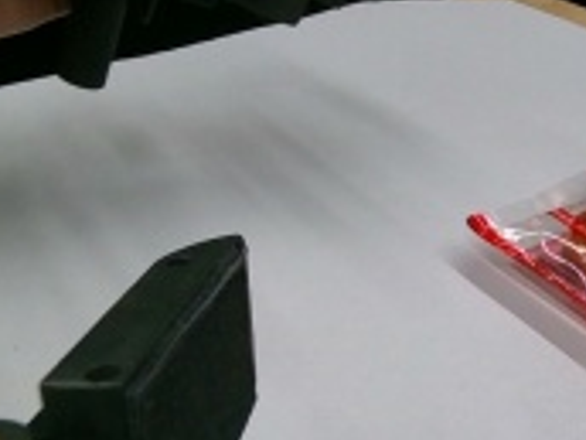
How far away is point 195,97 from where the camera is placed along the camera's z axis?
52.5cm

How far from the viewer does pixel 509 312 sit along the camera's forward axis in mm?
308

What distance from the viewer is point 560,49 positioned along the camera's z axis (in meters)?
0.535

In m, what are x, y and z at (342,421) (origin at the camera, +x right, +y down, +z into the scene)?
(0.019, 0.074, 0.274)

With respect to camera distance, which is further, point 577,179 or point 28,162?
point 28,162

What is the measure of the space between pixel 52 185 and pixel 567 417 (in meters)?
0.311

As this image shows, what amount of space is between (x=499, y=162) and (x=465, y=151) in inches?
0.90

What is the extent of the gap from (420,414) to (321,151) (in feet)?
0.687

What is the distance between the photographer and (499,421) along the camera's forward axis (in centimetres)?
26.1

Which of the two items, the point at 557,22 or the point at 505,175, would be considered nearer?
the point at 505,175

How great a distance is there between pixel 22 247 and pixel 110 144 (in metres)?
0.104

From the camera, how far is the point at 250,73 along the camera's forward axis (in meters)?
0.549

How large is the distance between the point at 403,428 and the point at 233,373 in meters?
0.190

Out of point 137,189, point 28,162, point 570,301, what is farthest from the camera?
point 28,162

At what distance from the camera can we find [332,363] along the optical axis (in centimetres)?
30.0

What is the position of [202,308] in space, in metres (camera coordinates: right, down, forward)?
(-0.009, 0.010, 0.084)

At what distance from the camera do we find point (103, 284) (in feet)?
1.194

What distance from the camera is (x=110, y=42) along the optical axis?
0.395 m

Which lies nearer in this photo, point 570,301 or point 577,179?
point 570,301

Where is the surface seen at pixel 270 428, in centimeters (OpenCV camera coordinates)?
(-0.7, 7.6, 27.6)

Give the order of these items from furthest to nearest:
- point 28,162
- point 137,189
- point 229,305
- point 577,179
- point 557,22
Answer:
1. point 557,22
2. point 28,162
3. point 137,189
4. point 577,179
5. point 229,305

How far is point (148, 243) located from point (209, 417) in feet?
1.014

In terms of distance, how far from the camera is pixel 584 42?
0.543 metres
